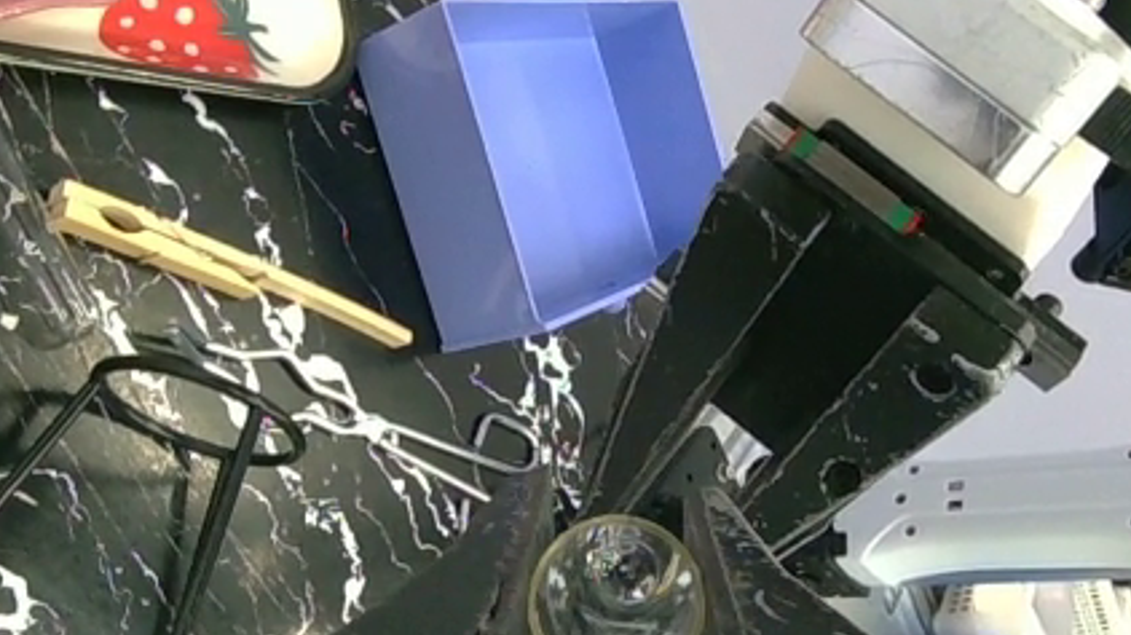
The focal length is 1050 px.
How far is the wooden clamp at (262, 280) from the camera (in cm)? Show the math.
Actual size ≈ 17.6 cm
Edge pixels: (49, 200), (411, 336)
Size in the image = √((411 − 49)² + (336 − 200)²) = 387 px
Distance from the camera = focal length × actual size ÷ size in the image = 1050 × 17.6 ÷ 387 = 47.8 cm
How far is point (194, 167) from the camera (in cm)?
45.8
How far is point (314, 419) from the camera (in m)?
0.485
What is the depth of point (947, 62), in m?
0.156
